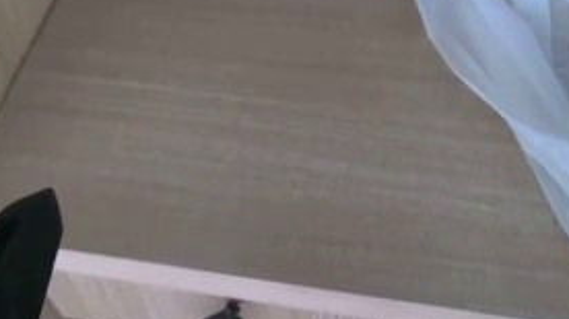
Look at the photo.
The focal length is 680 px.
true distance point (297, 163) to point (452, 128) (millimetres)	97
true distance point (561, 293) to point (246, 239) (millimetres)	168
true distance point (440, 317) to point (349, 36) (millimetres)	201
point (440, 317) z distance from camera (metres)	0.353
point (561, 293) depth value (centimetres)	35.0
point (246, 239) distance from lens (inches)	14.5
